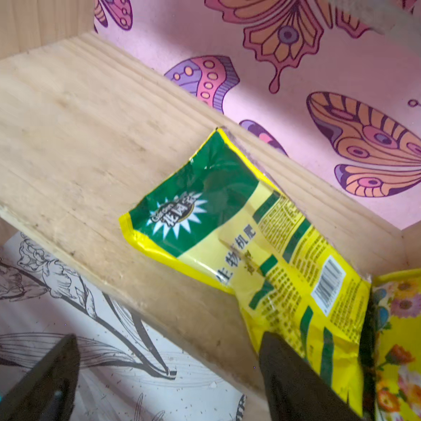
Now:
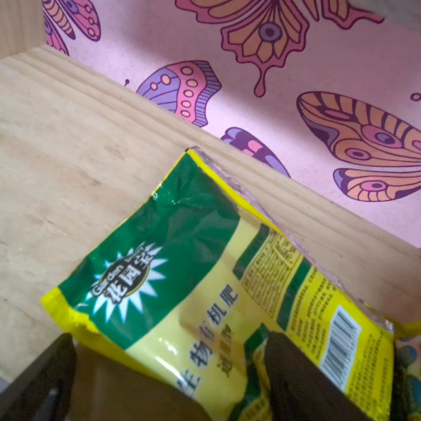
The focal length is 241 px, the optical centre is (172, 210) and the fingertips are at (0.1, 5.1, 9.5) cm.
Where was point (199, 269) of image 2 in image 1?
[229, 210]
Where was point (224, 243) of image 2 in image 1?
[246, 197]
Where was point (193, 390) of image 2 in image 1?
[227, 280]
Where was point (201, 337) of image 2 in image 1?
[233, 250]
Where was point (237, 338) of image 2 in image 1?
[255, 261]
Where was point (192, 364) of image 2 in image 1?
[227, 265]
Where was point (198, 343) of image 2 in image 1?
[231, 252]
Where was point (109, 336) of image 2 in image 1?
[165, 248]
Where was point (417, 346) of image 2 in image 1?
[387, 288]
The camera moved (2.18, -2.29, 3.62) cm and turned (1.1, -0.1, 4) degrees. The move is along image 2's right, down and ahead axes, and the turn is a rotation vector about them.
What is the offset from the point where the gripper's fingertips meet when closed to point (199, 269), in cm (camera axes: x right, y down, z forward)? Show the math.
Match in image 1: (229, 210)
Lens distortion: small
Corrected for the turn = (229, 210) rotated by (-1.1, 0.1, -4) degrees = (229, 211)
Shift in y = 211 - 269 = -58 px
Pixels from centre = 211 - 210 = 1 px
Depth = (focal length × move down - pixels from centre × move ahead) / shift = (241 × (-2.29) - 1 × 3.62) / (-58) = (-551.89 - 3.62) / (-58) = -555.51 / (-58) = 9.6 cm
Right of the camera ≈ 1.1 cm
Down from the camera ≈ 2.2 cm
From the fingertips = (right, down, depth) - fingertips = (1.1, 2.2, 9.6) - (0.1, 5.1, 9.5) = (1.0, -2.9, 0.1) cm
Between the fingers? no
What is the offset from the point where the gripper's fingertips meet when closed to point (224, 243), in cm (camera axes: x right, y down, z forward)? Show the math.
Match in image 1: (246, 197)
Lens distortion: small
Corrected for the turn = (246, 197) rotated by (-1.1, 0.1, -4) degrees = (245, 196)
Shift in y = 196 - 243 = -47 px
Pixels from centre = 196 - 210 = -14 px
Depth = (focal length × move down - pixels from centre × move ahead) / shift = (241 × (-2.29) - (-14) × 3.62) / (-47) = (-551.89 - (-50.68)) / (-47) = -501.21 / (-47) = 10.7 cm
Right of the camera = (x - centre x) × depth / focal length = (224 - 172) × 10.7 / 241 = 2.3 cm
Down from the camera = (y - centre y) × depth / focal length = (243 - 210) × 10.7 / 241 = 1.5 cm
From the fingertips = (right, down, depth) - fingertips = (2.3, 1.5, 10.7) - (0.1, 5.1, 9.5) = (2.2, -3.6, 1.2) cm
Between the fingers? no
